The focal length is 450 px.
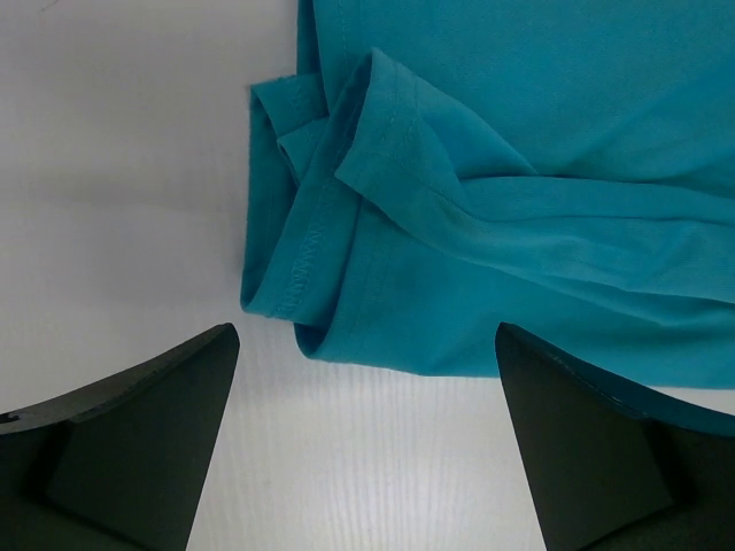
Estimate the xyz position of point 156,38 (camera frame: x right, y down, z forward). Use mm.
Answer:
(-75, -94, 171)

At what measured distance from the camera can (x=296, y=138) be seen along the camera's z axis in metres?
0.172

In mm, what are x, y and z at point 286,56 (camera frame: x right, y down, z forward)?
(-27, -91, 178)

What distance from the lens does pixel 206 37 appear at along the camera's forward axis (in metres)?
0.173

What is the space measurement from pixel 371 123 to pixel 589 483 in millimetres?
118

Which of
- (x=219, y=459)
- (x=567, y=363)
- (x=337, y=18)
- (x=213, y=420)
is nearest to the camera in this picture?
(x=567, y=363)

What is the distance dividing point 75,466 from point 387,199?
119 millimetres

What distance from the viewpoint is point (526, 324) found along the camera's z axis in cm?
21.0

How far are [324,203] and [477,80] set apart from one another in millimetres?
80

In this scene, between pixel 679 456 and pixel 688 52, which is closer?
pixel 679 456

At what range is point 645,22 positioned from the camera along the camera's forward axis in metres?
0.182

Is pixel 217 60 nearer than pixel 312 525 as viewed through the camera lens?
Yes

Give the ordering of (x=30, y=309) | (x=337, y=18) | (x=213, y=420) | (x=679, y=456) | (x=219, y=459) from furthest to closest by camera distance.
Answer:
(x=219, y=459), (x=30, y=309), (x=337, y=18), (x=213, y=420), (x=679, y=456)

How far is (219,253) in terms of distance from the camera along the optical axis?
194 mm

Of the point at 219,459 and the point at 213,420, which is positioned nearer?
the point at 213,420

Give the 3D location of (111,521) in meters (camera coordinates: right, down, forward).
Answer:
(-0.043, 0.042, 0.082)

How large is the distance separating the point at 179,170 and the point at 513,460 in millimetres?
218

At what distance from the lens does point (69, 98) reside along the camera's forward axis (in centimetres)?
17.3

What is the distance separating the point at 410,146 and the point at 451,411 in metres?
0.137

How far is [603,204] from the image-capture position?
0.591 ft

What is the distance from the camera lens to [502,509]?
249mm

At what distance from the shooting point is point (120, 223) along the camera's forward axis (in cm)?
18.6

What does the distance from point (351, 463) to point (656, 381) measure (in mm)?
161
